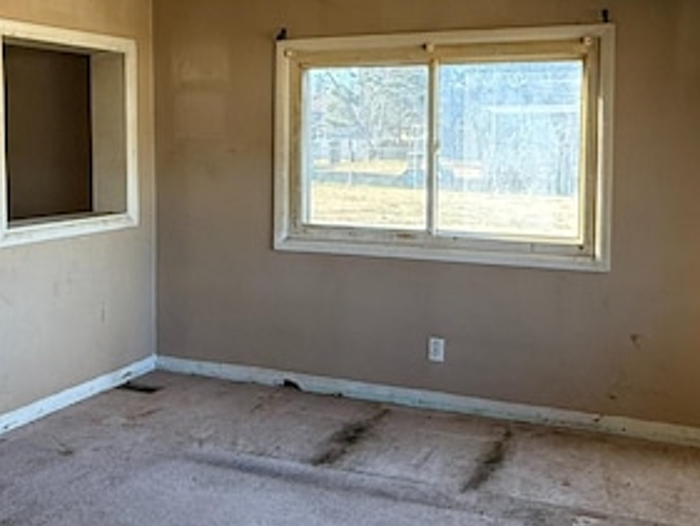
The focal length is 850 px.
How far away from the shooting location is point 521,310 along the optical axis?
4.56 meters

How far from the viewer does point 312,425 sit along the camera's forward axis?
4.50 metres

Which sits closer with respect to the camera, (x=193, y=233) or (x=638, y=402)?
(x=638, y=402)

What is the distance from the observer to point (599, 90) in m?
4.28

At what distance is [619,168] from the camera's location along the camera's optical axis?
427 cm

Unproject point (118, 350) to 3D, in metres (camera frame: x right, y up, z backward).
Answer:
(-1.41, -0.52, -5.16)

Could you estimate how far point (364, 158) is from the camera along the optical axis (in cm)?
489

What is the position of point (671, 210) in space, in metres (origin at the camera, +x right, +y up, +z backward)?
(1.56, 0.27, -4.21)

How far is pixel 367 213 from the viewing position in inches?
195

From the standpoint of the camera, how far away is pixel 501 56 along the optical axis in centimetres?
444

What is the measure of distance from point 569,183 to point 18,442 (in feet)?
10.1

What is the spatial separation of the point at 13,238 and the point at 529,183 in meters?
2.71

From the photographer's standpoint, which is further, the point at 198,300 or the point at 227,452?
the point at 198,300

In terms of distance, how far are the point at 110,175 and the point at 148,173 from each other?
0.78 ft

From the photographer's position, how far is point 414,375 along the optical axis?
15.9 ft

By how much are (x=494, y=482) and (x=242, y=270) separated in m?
2.08

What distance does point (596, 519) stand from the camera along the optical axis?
11.4 feet

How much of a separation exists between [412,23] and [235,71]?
114 centimetres

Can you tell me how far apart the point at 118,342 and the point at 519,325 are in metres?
2.38

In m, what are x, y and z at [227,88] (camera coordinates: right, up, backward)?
(-0.75, 1.07, -5.07)

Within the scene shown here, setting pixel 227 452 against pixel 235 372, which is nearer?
pixel 227 452
